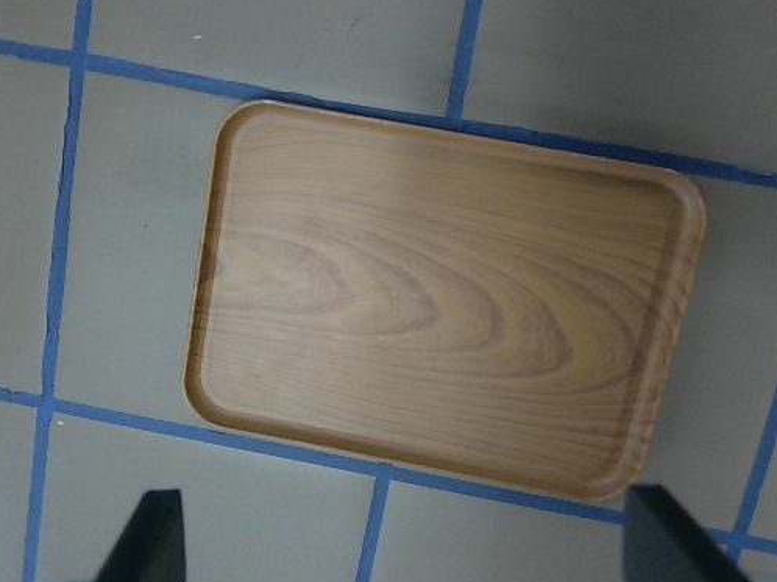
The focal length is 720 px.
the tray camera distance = 470 millimetres
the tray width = 309 millimetres
